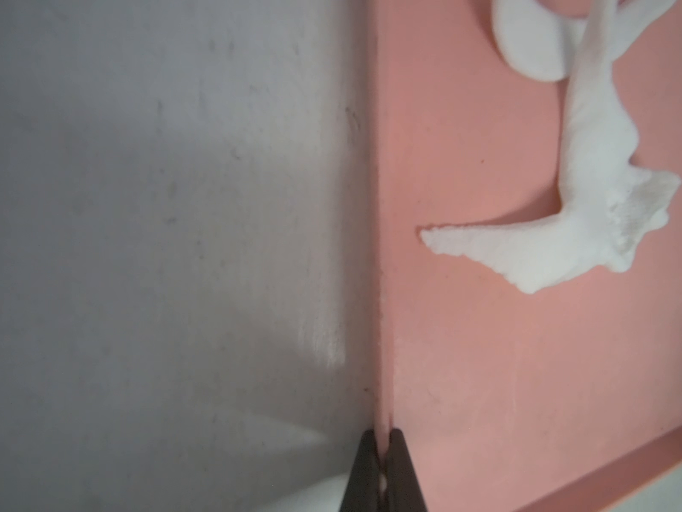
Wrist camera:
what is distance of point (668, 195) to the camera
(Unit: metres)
It's about 0.107 metres away.
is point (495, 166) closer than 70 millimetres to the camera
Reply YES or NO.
NO
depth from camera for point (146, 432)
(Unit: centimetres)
7.3 centimetres, roughly.
